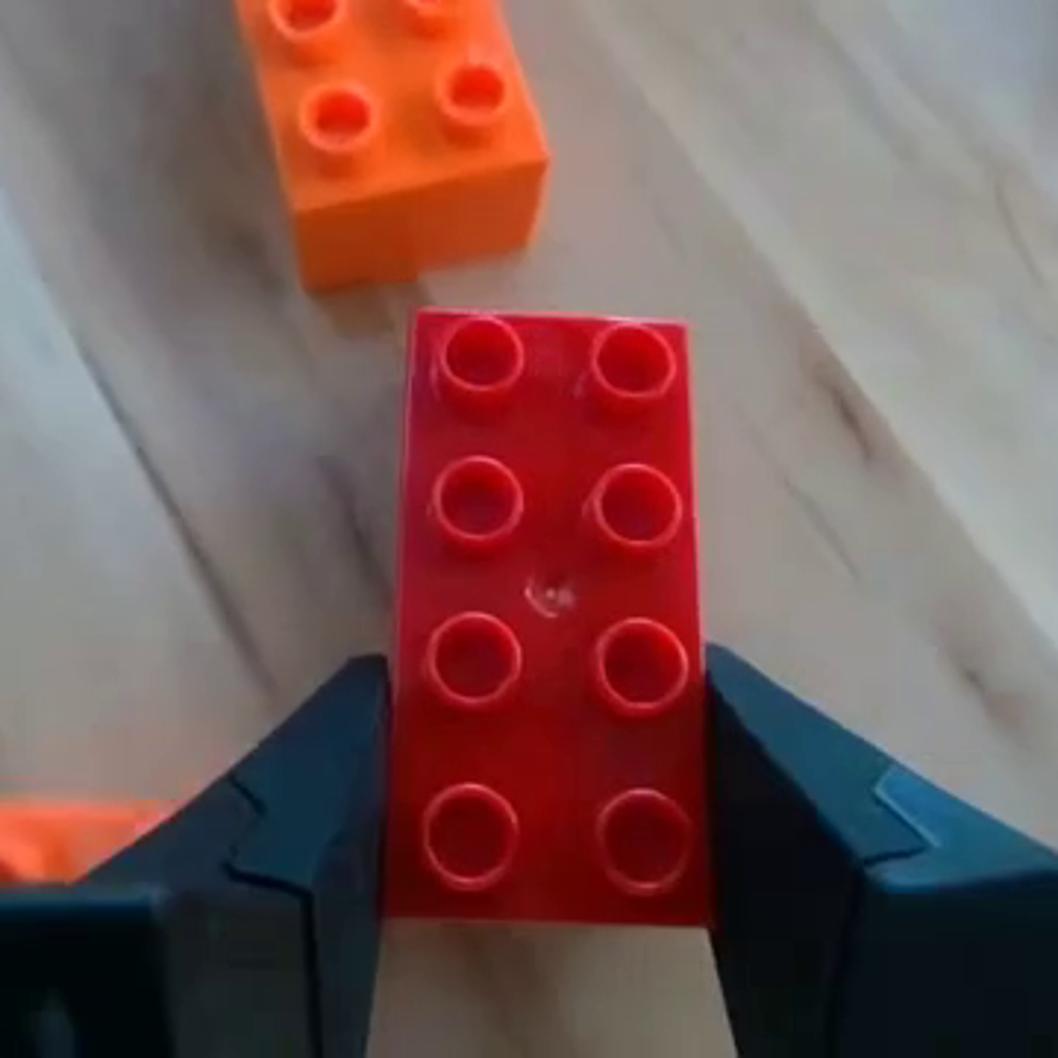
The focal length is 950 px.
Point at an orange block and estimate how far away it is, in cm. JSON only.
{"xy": [380, 124], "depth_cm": 10.9}
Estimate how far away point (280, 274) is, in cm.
12.9
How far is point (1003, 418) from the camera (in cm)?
12.7
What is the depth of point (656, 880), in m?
0.088
